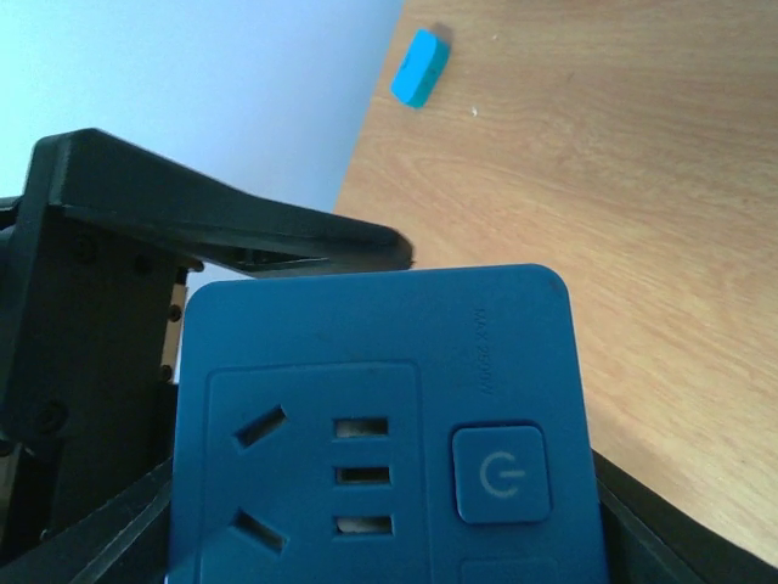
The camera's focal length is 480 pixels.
TCP to the blue cube adapter at (422,66), side/vertical/depth components? In centimeters, please. Use a full sentence. Answer: In the end effector's own frame, reaching the blue cube adapter at (422,66) takes a move of 2.9 centimetres right, 6.5 centimetres up and 41.0 centimetres forward.
Relative to the claw's center line in the wrist camera, how far up or down is the blue plug adapter at (382,426)? In centimeters, please. Use a full sentence. Answer: In the gripper's frame, the blue plug adapter at (382,426) sits relative to its pointing line, up or down, at 2.5 centimetres up.
Measure the sideways offset of the blue plug adapter at (382,426) from the jaws. In centimeters, please. Use a full sentence. Answer: In the left-right direction, the blue plug adapter at (382,426) is displaced from the claw by 0.1 centimetres left.
